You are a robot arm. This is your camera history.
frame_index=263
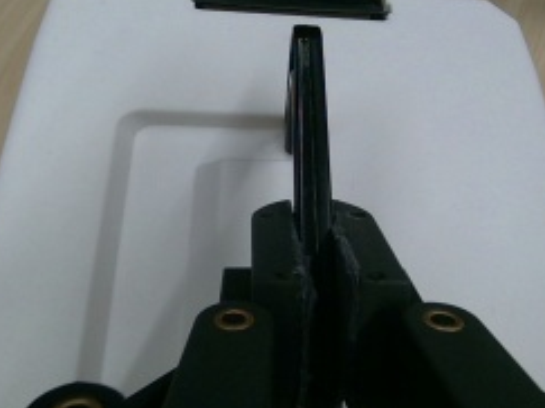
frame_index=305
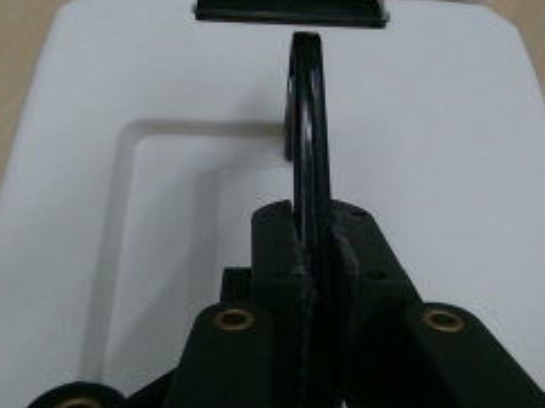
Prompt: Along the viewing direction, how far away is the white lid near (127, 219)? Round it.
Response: In camera coordinates, the white lid near (127, 219) has a depth of 15 centimetres.

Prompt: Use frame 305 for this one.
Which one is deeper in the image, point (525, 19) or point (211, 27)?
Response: Comparing point (211, 27) with point (525, 19), the object at greater depth is point (525, 19).

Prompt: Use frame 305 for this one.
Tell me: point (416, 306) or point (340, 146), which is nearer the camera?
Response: Between point (416, 306) and point (340, 146), the lens is nearest to point (416, 306).

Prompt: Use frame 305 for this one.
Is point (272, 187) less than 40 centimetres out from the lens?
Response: yep

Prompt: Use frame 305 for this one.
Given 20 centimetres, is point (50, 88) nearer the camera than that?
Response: yep

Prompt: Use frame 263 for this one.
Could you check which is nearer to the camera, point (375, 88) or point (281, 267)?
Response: Of the two, point (375, 88) and point (281, 267), the one nearest the camera is point (281, 267).

